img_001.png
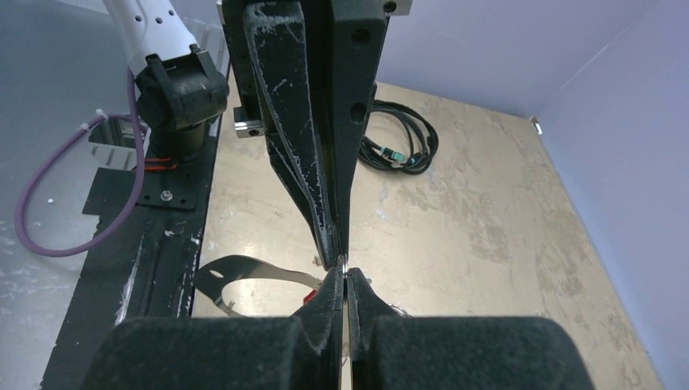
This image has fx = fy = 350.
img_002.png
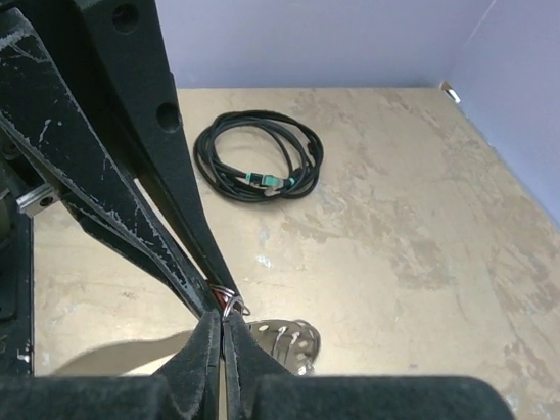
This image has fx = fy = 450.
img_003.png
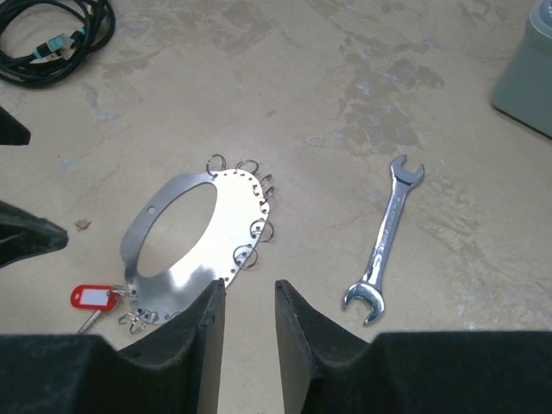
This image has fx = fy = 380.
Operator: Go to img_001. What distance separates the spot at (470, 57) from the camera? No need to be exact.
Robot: Somewhere near 739 mm.
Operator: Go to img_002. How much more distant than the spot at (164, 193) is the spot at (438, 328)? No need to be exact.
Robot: Roughly 369 mm.
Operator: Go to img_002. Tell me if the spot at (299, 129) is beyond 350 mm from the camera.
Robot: Yes
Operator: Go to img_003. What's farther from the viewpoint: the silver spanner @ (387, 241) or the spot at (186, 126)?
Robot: The spot at (186, 126) sits farther back.
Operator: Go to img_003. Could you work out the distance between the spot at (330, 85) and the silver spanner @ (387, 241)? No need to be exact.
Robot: Looks like 192 mm.
